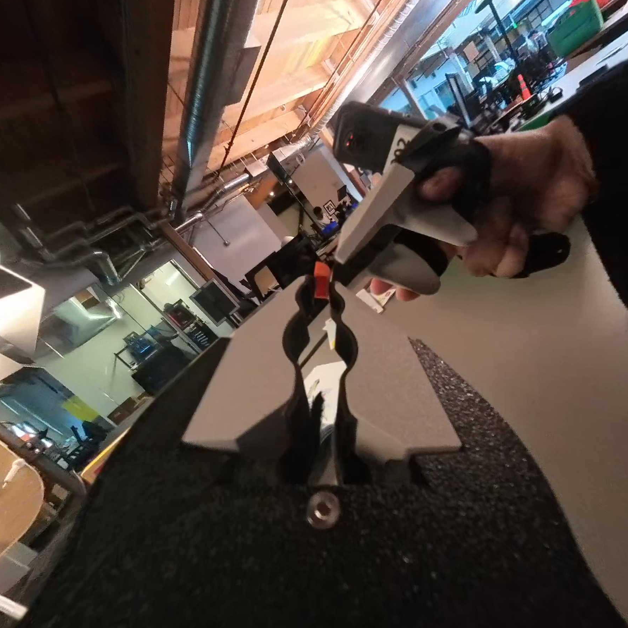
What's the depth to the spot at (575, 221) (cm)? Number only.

34.6

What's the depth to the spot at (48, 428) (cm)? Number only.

502.7

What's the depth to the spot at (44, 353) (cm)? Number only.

509.8

